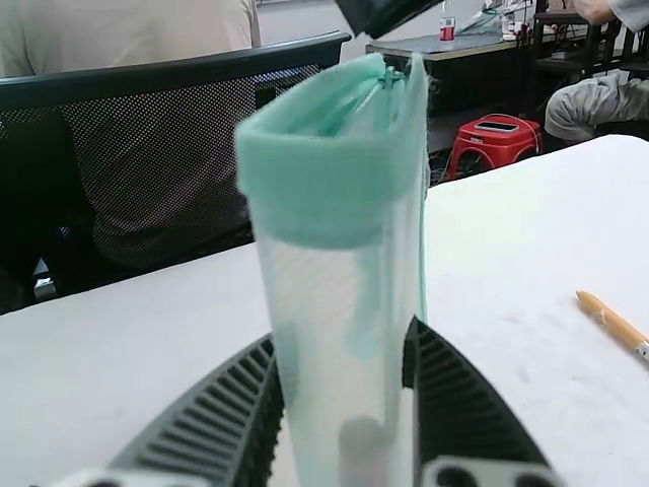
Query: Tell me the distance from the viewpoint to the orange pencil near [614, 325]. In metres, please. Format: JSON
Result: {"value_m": 0.346}
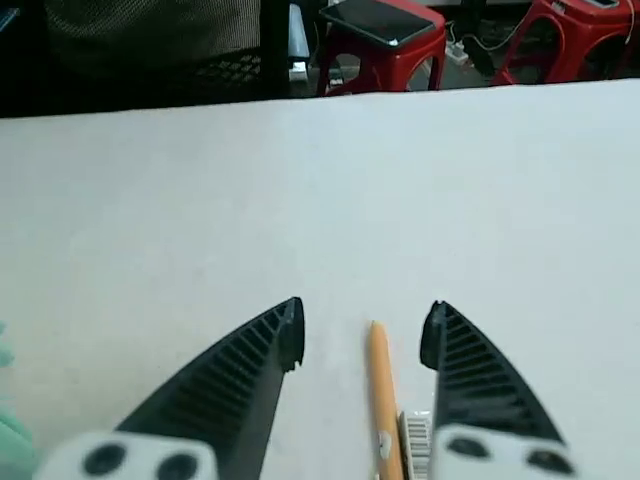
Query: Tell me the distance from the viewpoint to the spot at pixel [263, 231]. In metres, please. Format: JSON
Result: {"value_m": 0.347}
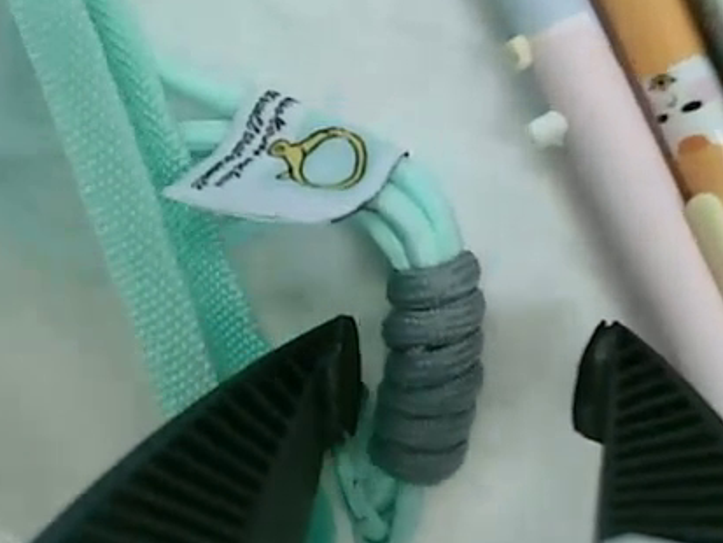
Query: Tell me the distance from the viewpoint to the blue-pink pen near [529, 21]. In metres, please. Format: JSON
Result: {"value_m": 0.123}
